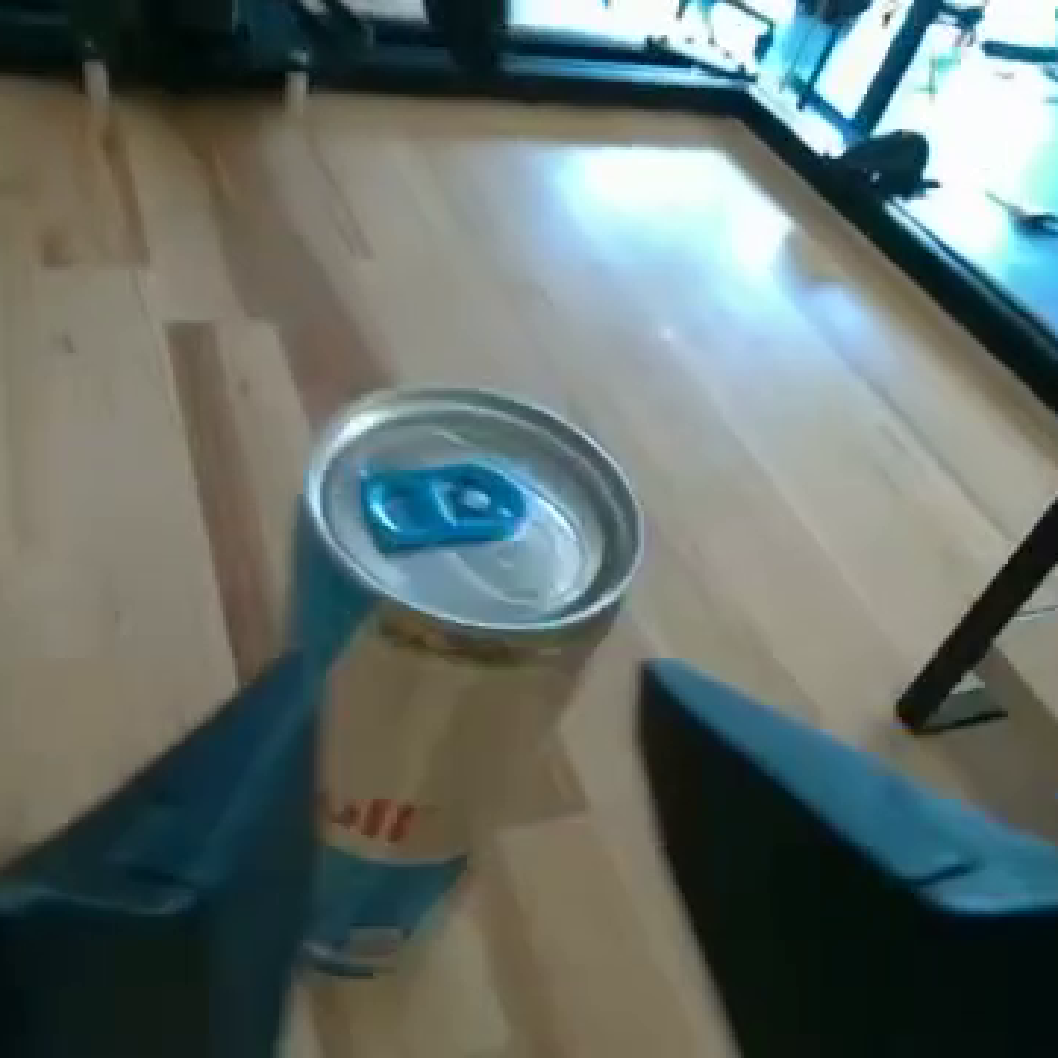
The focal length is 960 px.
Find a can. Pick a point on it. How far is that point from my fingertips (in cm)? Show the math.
Where the fingertips would meet: pixel (507, 694), depth ≈ 10.9 cm
Can: pixel (465, 548), depth ≈ 14.3 cm
Ahead = object depth - fingertip depth = 14.3 - 10.9 = 3.4 cm
Right of the fingertips ≈ -0.3 cm
Down from the fingertips ≈ -1.6 cm
Total distance = sqrt(ahead^2 + right^2 + down^2) = sqrt(3.4^2 + (-0.3)^2 + (-1.6)^2) = 3.8 cm
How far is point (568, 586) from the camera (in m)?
0.141
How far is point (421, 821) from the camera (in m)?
0.165
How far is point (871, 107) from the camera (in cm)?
319.0
